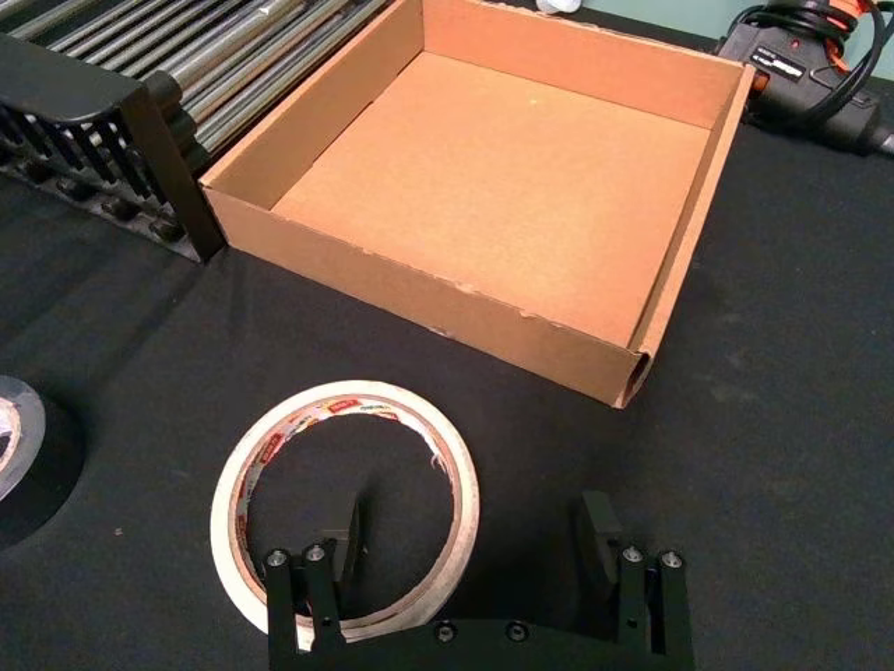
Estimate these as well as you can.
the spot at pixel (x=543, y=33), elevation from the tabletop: 3 centimetres
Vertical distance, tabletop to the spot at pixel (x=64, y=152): 3 centimetres
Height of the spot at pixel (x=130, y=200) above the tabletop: 2 centimetres
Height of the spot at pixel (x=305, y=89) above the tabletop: 4 centimetres
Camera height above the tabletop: 20 centimetres
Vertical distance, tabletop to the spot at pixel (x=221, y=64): 7 centimetres
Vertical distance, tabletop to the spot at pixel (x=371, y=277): 2 centimetres
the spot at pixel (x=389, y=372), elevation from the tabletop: 0 centimetres
